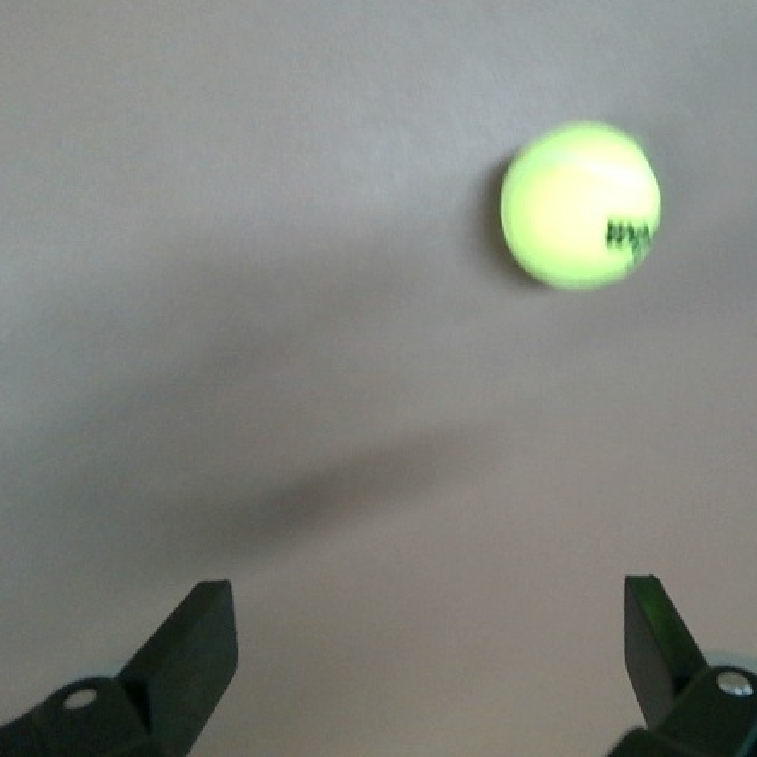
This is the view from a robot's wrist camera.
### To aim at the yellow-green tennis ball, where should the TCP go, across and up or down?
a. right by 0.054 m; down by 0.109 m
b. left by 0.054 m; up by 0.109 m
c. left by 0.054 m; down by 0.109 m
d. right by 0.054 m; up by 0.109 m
d

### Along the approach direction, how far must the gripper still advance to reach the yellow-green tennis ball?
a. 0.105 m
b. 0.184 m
a

